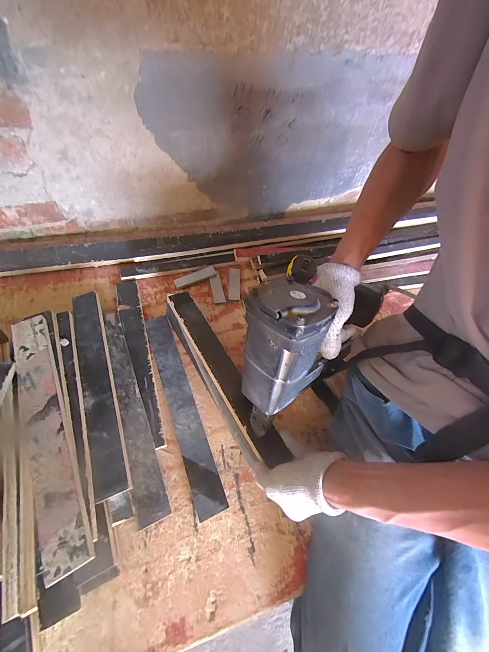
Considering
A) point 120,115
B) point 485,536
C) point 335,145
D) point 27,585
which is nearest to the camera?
point 485,536

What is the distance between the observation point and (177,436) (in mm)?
441

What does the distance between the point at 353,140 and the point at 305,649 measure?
3.458 ft

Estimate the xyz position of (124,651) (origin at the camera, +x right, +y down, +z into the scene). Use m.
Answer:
(-0.146, 0.396, 0.320)

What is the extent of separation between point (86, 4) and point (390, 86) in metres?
0.697

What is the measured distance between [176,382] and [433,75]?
1.662 ft

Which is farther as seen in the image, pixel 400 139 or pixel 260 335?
pixel 400 139

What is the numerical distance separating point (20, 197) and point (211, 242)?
41.9 centimetres

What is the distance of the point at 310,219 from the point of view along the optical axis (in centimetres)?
84.9

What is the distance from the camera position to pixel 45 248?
617 mm

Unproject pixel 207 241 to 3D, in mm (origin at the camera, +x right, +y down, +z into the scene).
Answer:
(-98, -226, 698)

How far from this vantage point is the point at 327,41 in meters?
0.538

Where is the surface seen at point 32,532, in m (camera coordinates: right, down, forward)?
(-0.243, 0.237, 0.300)

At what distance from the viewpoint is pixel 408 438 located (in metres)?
0.351

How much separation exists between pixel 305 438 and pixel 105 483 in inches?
12.85

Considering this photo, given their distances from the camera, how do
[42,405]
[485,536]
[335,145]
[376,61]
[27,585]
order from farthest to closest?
1. [335,145]
2. [376,61]
3. [42,405]
4. [27,585]
5. [485,536]

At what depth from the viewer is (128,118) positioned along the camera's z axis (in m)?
0.511

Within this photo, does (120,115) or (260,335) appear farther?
(120,115)

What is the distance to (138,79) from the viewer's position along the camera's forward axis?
46.3 centimetres

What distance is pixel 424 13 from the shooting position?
0.576 metres

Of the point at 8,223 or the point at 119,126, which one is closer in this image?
the point at 119,126

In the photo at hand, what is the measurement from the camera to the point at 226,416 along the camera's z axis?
1.483 feet

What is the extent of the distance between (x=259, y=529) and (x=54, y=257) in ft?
2.254
